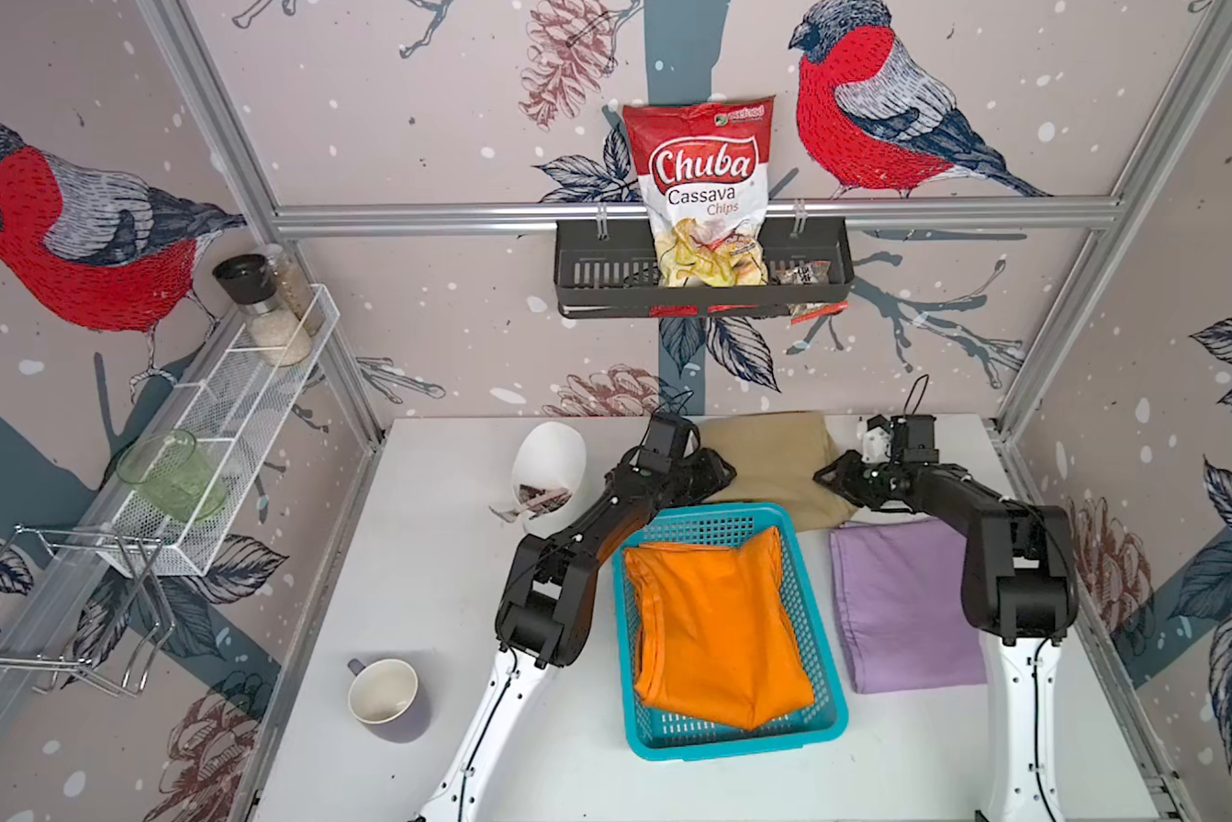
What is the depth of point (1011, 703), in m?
0.667
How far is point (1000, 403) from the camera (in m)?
1.250
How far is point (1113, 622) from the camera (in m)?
1.010
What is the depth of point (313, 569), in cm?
110.4
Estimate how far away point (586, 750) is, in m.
0.865
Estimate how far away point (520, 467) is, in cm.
101.2
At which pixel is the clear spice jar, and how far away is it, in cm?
(296, 289), 87.1 cm
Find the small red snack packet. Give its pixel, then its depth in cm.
(833, 308), 92.1 cm
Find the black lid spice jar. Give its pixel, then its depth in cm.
(279, 340), 84.4 cm
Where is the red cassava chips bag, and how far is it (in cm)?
(707, 218), 85.4 cm
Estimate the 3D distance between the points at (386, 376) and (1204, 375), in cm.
121.8
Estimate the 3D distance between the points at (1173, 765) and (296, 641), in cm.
125.8
